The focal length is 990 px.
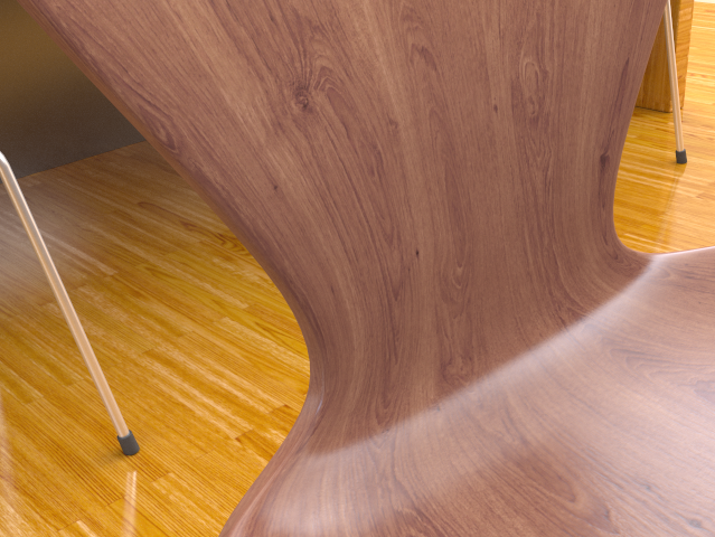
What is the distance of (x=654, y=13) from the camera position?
457 mm

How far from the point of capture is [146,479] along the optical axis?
0.99 metres

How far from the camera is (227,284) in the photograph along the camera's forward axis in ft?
4.57

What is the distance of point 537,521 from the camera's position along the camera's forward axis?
360 millimetres

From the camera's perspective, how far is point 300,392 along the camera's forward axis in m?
1.13

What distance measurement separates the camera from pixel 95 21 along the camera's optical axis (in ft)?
0.92

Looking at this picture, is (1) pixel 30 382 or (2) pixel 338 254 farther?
(1) pixel 30 382

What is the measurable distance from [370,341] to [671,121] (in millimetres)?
1700

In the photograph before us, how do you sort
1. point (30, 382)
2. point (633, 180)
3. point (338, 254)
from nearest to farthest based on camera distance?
1. point (338, 254)
2. point (30, 382)
3. point (633, 180)

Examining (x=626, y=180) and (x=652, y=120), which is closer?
(x=626, y=180)

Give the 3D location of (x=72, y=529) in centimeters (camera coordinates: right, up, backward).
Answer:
(-27, -25, -93)

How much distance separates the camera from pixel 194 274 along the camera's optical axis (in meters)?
1.43

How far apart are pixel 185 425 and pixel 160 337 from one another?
214mm

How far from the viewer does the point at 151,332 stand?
1278 mm

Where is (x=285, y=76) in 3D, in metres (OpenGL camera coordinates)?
(-0.02, 0.06, -0.33)

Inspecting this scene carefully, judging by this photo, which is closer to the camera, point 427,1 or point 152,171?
point 427,1

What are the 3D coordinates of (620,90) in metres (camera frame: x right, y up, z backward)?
(0.12, 0.08, -0.45)

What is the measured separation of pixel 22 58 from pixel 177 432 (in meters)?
1.01

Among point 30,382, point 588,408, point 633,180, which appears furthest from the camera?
point 633,180

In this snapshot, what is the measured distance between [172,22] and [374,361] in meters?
0.15

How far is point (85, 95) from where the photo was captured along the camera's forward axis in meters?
1.91

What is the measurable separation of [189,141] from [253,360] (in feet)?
2.98

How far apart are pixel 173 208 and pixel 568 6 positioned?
4.30 feet
